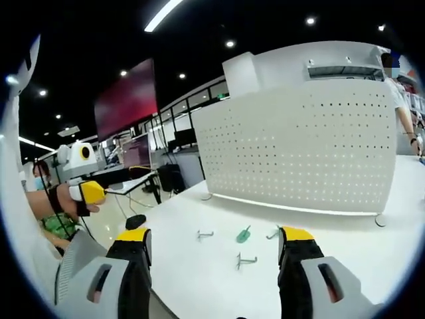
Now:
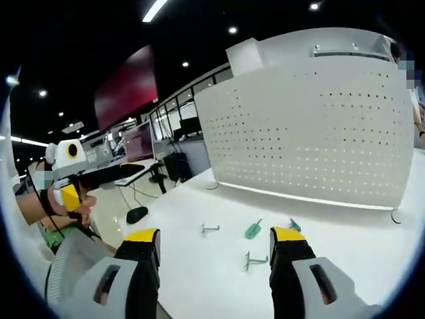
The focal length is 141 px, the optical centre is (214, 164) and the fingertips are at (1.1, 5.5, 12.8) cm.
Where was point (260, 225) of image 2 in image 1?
[249, 231]
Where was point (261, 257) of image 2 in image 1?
[251, 257]
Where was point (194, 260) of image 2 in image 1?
[190, 261]
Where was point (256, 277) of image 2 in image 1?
[247, 275]
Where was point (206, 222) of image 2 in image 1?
[201, 229]
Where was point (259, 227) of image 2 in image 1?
[249, 233]
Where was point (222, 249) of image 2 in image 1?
[216, 252]
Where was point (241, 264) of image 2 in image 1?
[233, 264]
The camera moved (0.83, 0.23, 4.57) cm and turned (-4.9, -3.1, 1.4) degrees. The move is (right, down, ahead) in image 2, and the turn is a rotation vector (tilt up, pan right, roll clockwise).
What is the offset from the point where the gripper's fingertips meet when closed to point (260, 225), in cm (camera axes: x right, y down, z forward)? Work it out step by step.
Match in image 1: (249, 231)
Lens distortion: small
With the camera's turn undone = (249, 231) rotated by (4.9, 3.1, -1.4) degrees = (257, 217)
Parallax in y = 217 - 225 = -8 px, too small to triangulate
Depth by eye ≈ 30.8 cm
Right of the camera ≈ 11.3 cm
Down from the camera ≈ 15.0 cm
From the fingertips = (right, down, depth) - fingertips = (11.3, 15.0, 30.8) - (1.1, 5.5, 12.8) = (10.2, 9.5, 18.0) cm
Between the fingers? no
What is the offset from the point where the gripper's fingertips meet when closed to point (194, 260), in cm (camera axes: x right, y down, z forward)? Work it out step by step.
Match in image 1: (190, 261)
Lens distortion: too large to triangulate
Depth by eye ≈ 24.9 cm
Right of the camera ≈ -4.3 cm
Down from the camera ≈ 20.6 cm
From the fingertips = (right, down, depth) - fingertips = (-4.3, 20.6, 24.9) - (1.1, 5.5, 12.8) = (-5.4, 15.1, 12.1) cm
Between the fingers? no
